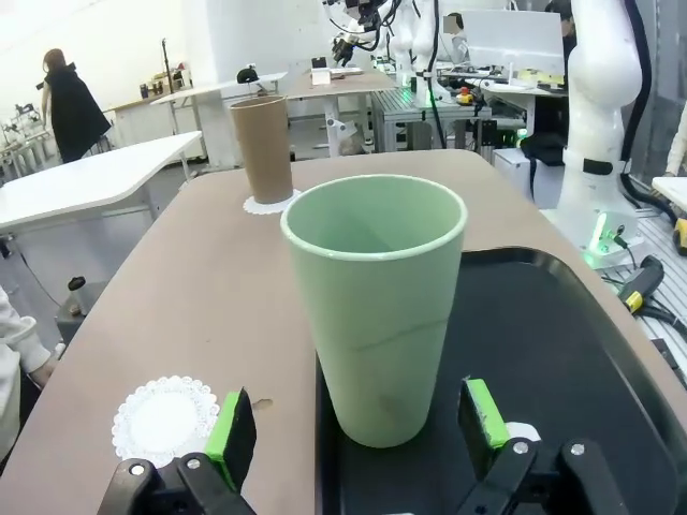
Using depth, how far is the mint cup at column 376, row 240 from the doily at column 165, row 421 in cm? 21.5 centimetres
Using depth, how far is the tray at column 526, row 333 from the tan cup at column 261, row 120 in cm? 42.7 centimetres
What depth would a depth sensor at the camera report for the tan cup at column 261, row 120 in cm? 51.1 centimetres
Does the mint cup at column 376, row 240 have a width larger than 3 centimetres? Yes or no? Yes
